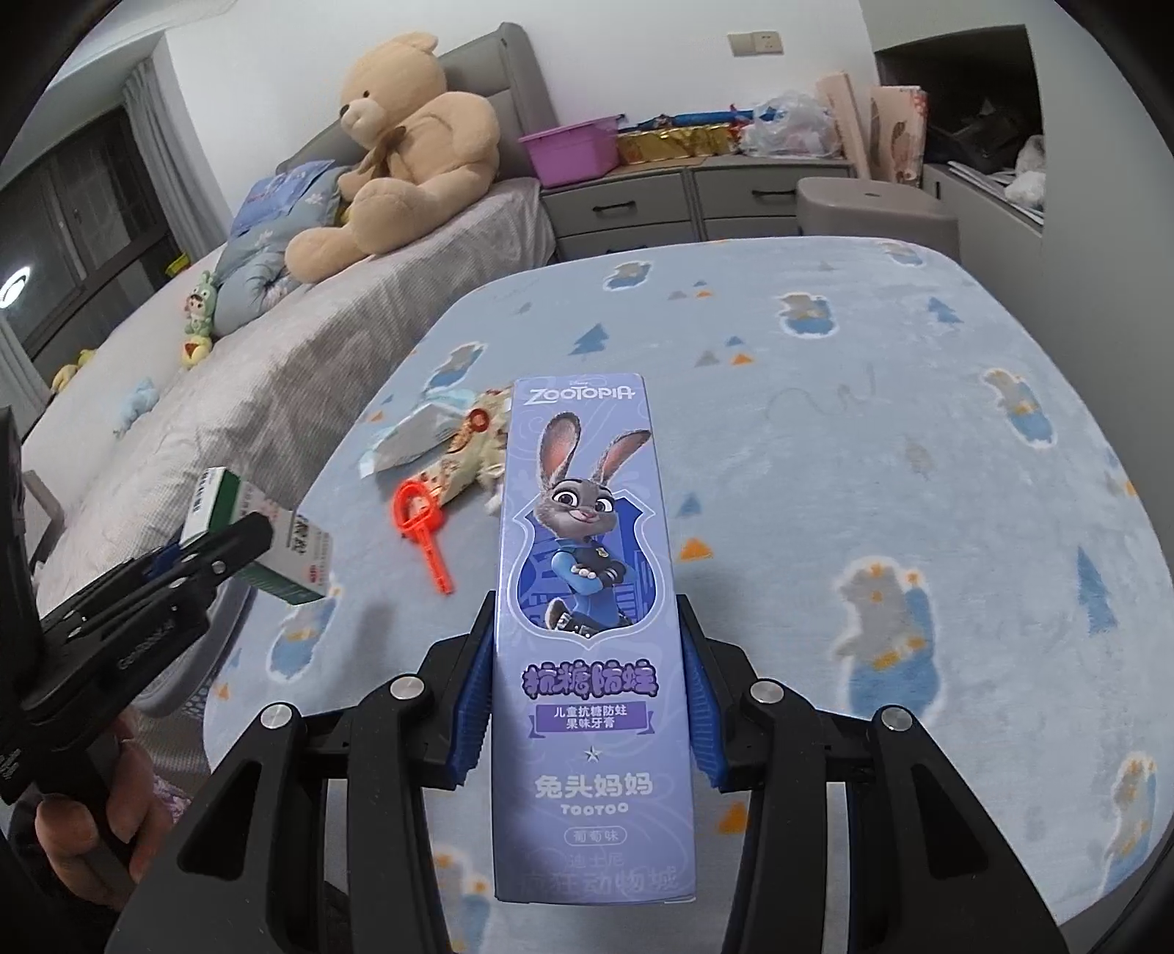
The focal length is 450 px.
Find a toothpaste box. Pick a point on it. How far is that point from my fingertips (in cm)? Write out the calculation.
Where the fingertips would meet: pixel (591, 616), depth ≈ 12.9 cm
Toothpaste box: pixel (593, 787), depth ≈ 8.0 cm
Forward = object depth - fingertip depth = 8.0 - 12.9 = -4.9 cm
Right of the fingertips ≈ 0.0 cm
Down from the fingertips ≈ 2.5 cm
Distance = √(forward² + right² + down²) = √((-4.9)² + 0.0² + 2.5²) = 5.5 cm
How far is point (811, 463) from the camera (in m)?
0.240
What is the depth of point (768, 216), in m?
1.025
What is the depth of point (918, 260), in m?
0.382
